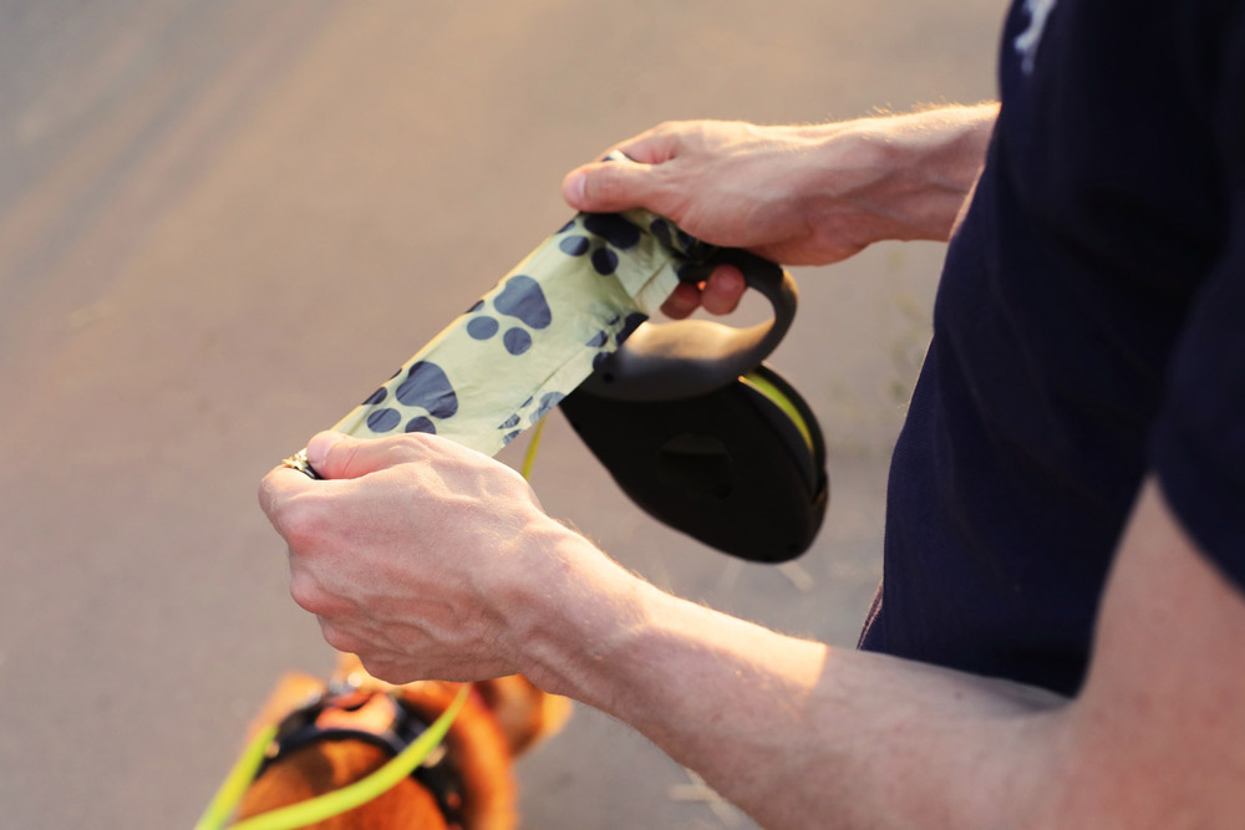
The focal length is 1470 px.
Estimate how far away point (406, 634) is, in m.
0.577
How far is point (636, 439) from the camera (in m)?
0.761
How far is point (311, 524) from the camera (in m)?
0.566
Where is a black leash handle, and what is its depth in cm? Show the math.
Pixel: (700, 342)
Opposite edges: (603, 397), (794, 283)
Span in the image = √((794 − 603)² + (397 − 283)²) = 222 px
Real span ≈ 11.0 cm
Distance from the camera = focal length × real span / span in the image = 1470 × 11.0 / 222 = 72.8 cm
